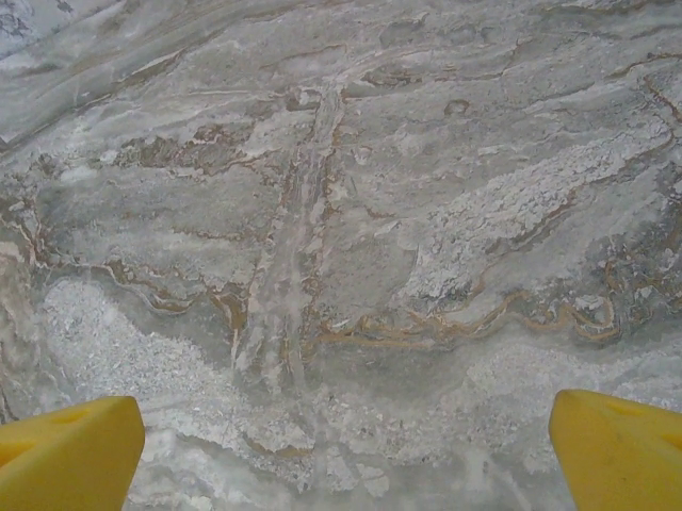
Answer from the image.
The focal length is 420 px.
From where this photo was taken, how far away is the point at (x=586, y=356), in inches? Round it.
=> about 7 in
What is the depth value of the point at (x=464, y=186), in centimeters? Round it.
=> about 23 cm
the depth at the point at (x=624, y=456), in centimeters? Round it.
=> about 7 cm
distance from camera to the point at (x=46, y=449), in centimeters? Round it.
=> about 7 cm
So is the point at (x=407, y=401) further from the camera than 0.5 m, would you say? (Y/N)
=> N
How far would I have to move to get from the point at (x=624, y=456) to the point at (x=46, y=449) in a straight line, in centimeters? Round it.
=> about 10 cm
